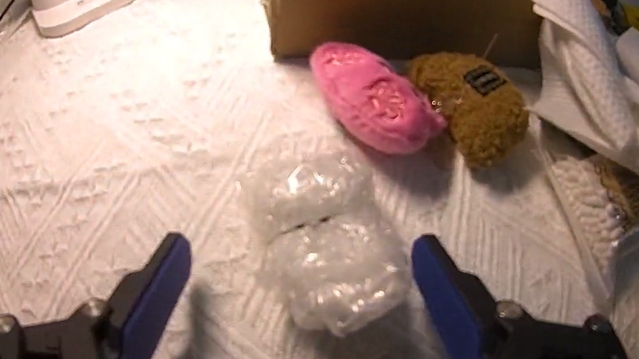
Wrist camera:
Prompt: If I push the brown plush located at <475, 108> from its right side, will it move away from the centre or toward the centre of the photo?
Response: Toward the centre

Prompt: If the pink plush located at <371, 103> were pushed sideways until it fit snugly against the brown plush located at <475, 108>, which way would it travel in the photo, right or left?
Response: Right

